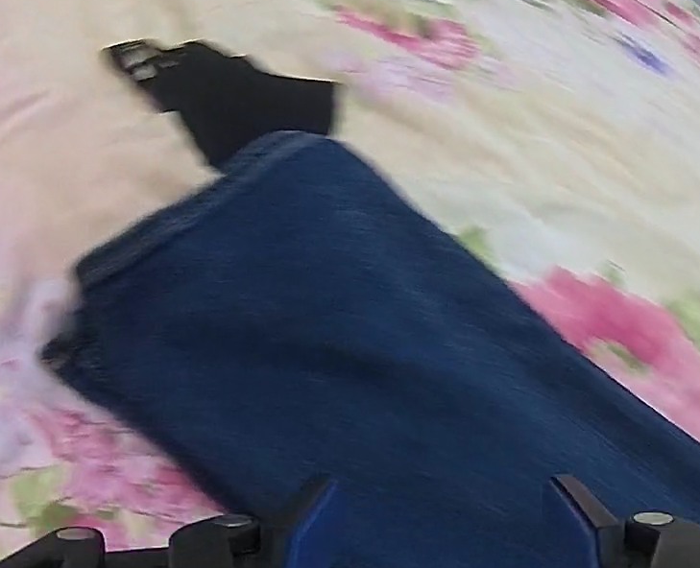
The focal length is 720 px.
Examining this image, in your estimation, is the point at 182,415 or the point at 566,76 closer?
the point at 182,415

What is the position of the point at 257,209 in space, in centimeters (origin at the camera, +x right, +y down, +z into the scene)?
(-4.1, -3.3, 31.4)

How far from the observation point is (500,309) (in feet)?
1.089

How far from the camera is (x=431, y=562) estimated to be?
0.811 ft

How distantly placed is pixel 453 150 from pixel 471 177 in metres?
0.025

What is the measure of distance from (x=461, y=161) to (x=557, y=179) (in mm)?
72

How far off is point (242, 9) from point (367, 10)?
106 mm

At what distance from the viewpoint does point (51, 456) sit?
9.39 inches

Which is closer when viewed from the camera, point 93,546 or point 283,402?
point 93,546

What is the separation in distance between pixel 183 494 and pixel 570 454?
0.163m

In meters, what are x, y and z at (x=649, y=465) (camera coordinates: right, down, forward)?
(0.139, 0.085, 0.306)

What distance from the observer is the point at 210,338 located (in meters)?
0.282

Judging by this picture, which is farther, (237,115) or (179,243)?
(237,115)

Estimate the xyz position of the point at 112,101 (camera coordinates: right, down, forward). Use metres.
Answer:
(-0.132, -0.101, 0.371)

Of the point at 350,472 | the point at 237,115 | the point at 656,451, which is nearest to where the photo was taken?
the point at 350,472

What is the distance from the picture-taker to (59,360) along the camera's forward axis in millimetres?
264

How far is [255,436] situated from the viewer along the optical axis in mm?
264

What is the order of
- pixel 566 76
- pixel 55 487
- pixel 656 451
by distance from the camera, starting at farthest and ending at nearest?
1. pixel 566 76
2. pixel 656 451
3. pixel 55 487

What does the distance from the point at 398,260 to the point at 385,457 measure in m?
0.093

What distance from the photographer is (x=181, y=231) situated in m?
0.302

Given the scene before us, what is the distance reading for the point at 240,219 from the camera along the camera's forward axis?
0.310 metres

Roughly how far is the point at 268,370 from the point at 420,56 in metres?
0.310

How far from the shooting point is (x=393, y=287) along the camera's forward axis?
1.028 feet
